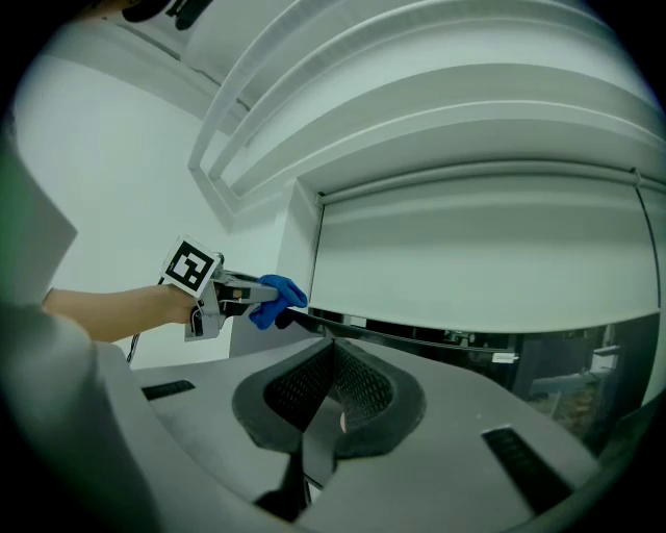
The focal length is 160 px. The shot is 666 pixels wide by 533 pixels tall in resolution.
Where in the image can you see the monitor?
(417,334)

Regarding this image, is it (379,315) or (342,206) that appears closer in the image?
(379,315)

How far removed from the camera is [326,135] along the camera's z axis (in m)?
0.679

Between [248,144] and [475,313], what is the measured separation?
2114 mm

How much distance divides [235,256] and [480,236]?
4.506ft

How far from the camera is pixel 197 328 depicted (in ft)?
0.657

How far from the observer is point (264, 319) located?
282mm

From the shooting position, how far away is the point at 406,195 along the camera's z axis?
61.9 centimetres

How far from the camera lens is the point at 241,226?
1089mm

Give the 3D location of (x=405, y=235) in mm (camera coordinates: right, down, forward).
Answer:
(280, -106, 587)

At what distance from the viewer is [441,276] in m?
0.479

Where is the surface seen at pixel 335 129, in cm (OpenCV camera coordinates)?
(0.7, -65.2, 63.8)

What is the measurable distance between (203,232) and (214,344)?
0.863 meters

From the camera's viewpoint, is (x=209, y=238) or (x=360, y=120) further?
(x=209, y=238)

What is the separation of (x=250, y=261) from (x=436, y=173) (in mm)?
1045

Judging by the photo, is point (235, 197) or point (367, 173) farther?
point (235, 197)

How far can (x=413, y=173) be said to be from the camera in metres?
0.576

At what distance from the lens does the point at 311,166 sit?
27.79 inches
